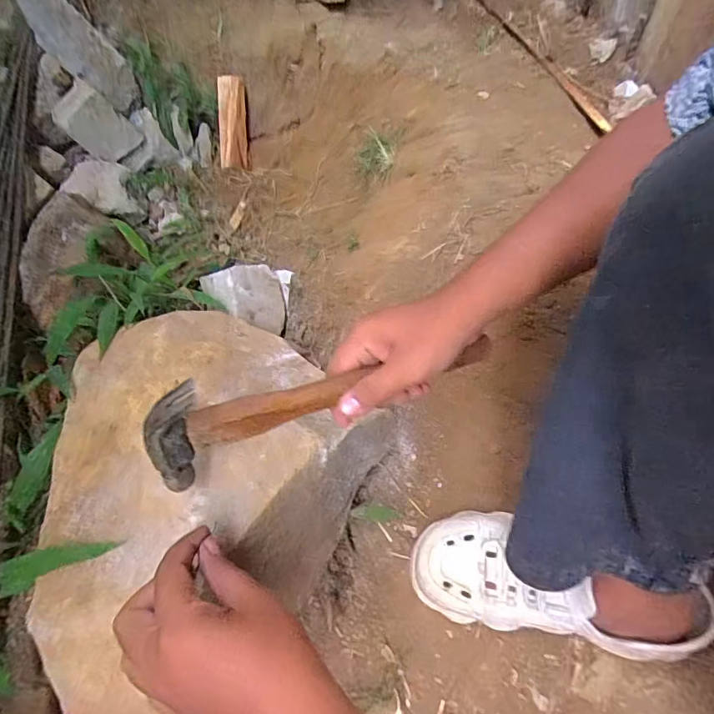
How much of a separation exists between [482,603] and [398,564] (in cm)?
10.4

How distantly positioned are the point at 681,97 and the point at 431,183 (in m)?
0.350

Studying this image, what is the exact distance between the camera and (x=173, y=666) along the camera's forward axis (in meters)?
0.263

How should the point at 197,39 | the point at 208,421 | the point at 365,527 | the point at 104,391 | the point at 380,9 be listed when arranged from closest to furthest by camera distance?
the point at 208,421 < the point at 104,391 < the point at 365,527 < the point at 197,39 < the point at 380,9

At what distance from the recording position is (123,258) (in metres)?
0.643

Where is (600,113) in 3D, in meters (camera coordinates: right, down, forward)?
(0.427, -0.427, 0.840)

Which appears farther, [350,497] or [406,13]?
[406,13]

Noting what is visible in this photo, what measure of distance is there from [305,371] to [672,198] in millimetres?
351

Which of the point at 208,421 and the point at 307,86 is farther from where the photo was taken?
the point at 307,86

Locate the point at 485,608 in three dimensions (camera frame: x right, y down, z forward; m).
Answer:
(0.124, 0.243, 0.463)

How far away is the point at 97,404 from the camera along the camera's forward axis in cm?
47.9

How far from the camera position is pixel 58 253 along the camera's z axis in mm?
611

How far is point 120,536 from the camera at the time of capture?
416 mm

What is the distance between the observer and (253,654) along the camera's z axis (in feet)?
0.870

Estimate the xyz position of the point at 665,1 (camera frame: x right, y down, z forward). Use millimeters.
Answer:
(536, -618, 834)

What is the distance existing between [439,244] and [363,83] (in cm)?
40.2

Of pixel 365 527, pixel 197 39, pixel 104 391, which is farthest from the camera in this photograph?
pixel 197 39

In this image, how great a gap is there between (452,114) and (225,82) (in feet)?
1.288

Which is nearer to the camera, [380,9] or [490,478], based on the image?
[490,478]

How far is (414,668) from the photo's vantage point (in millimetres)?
486

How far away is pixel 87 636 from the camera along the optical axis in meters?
0.365

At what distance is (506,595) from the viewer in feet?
1.504

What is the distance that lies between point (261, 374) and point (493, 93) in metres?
0.622
